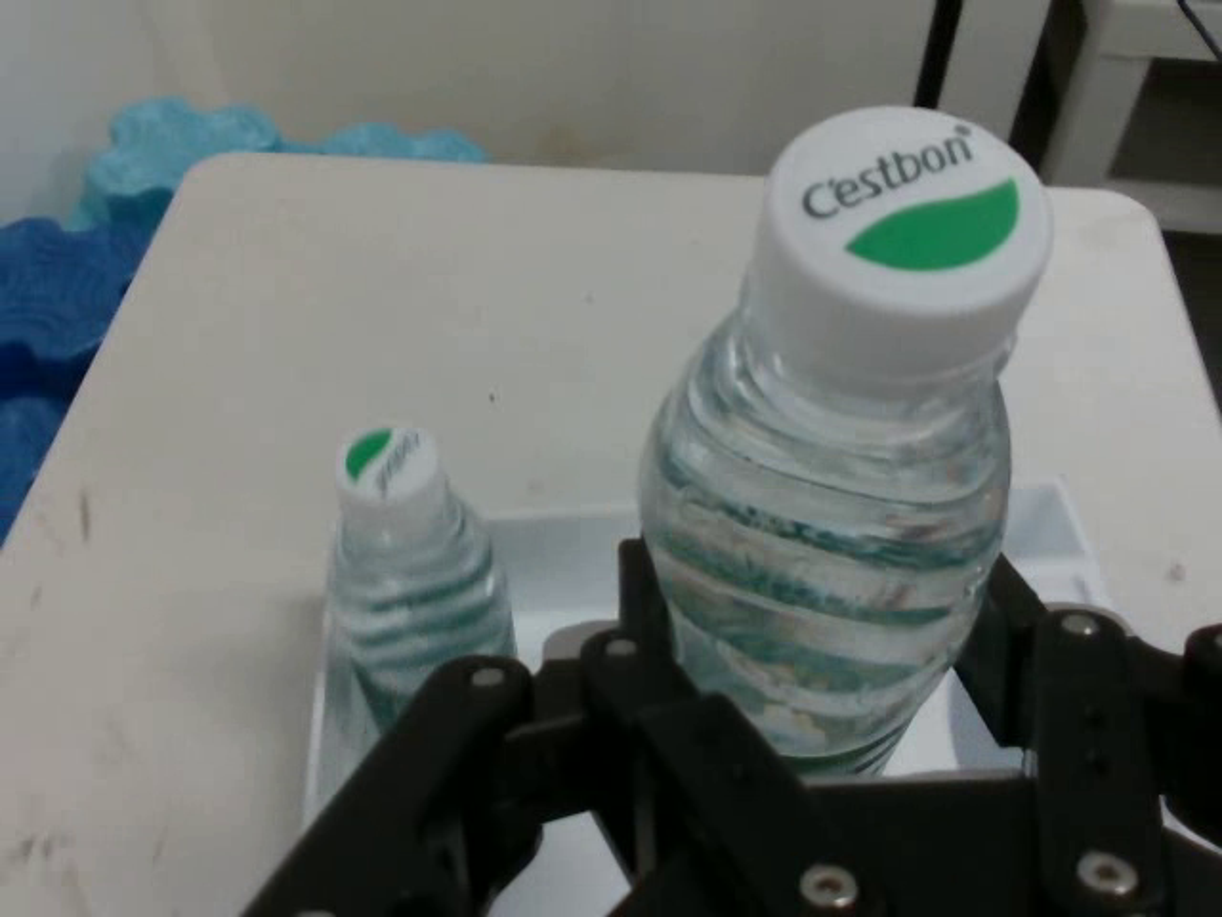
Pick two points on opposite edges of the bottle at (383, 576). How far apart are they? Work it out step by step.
Actual size ≈ 5.7 cm
Edge pixels: (326, 603), (486, 530)
Apparent size = sqrt((486 - 326)^2 + (603 - 530)^2) = 176 px
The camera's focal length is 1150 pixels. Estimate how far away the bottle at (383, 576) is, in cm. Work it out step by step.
Distance from the camera = focal length * actual size / apparent size = 1150 * 5.7 / 176 = 37.2 cm
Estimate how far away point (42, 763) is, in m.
0.483
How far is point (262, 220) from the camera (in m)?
0.711
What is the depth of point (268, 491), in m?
0.574
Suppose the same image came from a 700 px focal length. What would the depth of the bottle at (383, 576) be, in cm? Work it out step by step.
Distance from the camera = focal length * actual size / apparent size = 700 * 5.7 / 176 = 22.7 cm
